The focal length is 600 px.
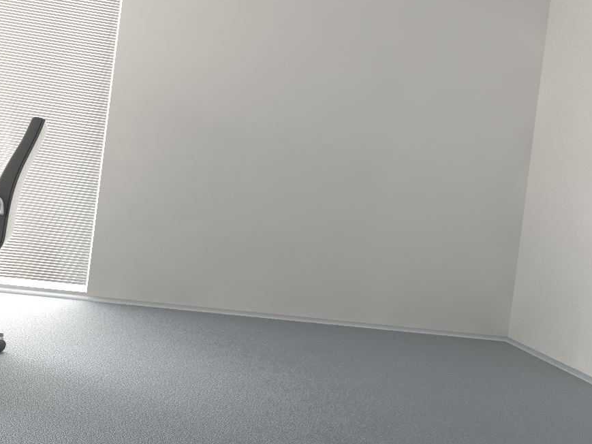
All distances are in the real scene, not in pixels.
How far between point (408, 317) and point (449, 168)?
115cm

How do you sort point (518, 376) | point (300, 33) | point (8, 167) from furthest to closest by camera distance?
point (300, 33) → point (518, 376) → point (8, 167)

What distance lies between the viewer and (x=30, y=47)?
13.6ft

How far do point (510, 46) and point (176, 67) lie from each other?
247 cm

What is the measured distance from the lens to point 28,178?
13.7ft

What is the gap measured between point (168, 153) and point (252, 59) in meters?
0.89

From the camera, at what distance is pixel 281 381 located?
110 inches

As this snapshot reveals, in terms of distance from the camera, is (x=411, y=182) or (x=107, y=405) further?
(x=411, y=182)

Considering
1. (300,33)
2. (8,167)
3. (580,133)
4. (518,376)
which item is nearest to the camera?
(8,167)

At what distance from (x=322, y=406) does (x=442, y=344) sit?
1864 millimetres

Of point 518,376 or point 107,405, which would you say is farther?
point 518,376

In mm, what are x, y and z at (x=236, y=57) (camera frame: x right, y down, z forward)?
(-422, -1159, 4247)

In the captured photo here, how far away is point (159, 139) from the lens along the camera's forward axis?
420 centimetres

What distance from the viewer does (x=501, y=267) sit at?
179 inches

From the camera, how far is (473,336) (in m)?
4.52

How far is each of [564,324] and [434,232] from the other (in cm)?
109

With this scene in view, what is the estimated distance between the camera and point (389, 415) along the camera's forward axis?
2.49 m

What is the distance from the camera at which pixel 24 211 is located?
13.7 ft

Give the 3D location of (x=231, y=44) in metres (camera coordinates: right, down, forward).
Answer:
(-0.45, -1.25, 4.24)

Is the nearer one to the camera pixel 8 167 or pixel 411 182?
pixel 8 167

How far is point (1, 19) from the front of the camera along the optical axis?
4116 mm

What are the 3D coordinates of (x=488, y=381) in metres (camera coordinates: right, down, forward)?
(1.04, 0.86, 3.27)

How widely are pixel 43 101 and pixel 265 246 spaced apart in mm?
1823
